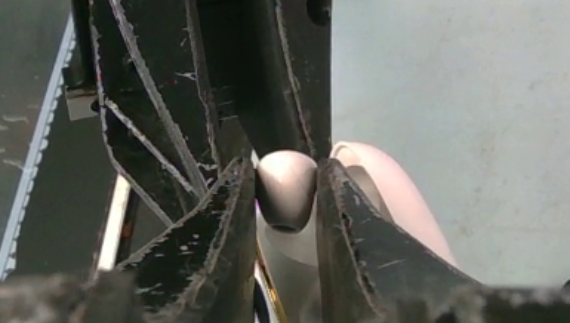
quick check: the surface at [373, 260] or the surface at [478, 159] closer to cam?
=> The surface at [373, 260].
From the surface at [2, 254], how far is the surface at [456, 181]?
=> The distance is about 31.5 cm.
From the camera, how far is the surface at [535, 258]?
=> Looks like 42.2 cm.
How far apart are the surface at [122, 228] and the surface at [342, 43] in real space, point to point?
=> About 21.6 cm.
